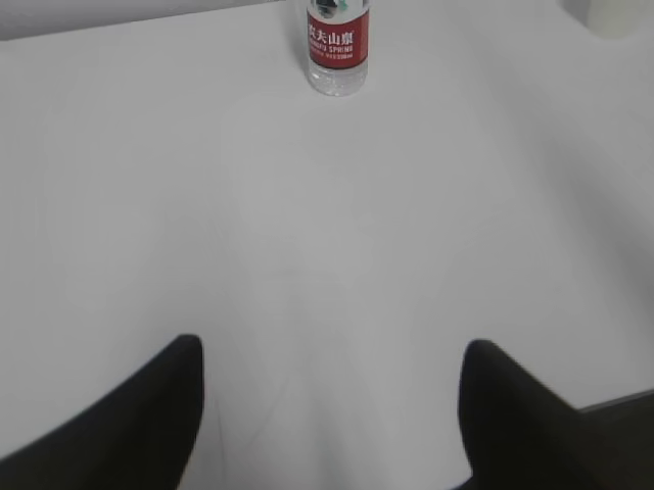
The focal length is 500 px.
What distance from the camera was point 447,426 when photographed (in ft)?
1.04

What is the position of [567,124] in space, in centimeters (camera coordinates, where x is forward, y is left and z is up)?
(48.4, -23.0, 10.0)

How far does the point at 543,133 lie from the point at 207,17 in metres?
0.43

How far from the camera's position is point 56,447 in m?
0.07

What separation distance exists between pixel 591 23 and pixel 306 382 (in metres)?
0.53

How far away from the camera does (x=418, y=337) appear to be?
0.35 metres

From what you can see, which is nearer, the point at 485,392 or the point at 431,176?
the point at 485,392

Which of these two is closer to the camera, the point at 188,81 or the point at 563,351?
the point at 563,351

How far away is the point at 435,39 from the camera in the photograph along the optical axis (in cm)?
58.6

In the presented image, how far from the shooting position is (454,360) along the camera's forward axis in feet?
1.12

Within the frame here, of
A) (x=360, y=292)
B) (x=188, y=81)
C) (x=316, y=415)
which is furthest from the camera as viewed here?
(x=188, y=81)

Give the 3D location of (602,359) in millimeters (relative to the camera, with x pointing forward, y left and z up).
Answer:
(338, -183, -88)

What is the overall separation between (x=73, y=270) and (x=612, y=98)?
1.714 feet

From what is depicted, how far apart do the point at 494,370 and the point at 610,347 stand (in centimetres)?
29.6

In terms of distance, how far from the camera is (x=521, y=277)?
0.38 metres

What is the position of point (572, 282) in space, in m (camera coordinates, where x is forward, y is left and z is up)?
(0.376, -0.182, -0.040)

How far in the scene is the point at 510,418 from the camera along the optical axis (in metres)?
0.09

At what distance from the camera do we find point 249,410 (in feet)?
1.07

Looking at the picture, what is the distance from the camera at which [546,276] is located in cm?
38.0

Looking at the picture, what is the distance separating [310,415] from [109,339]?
6.16 inches

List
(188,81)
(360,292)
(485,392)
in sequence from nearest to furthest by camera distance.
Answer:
(485,392) < (360,292) < (188,81)

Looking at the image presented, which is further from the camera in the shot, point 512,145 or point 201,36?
point 201,36

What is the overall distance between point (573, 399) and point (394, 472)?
0.407ft
